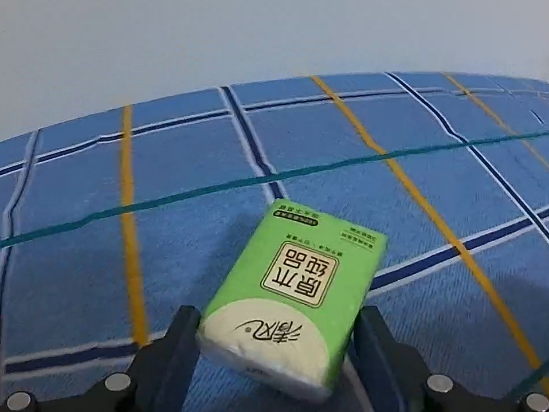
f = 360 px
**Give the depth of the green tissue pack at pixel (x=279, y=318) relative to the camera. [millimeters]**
110

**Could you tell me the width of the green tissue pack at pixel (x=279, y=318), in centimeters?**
4.5

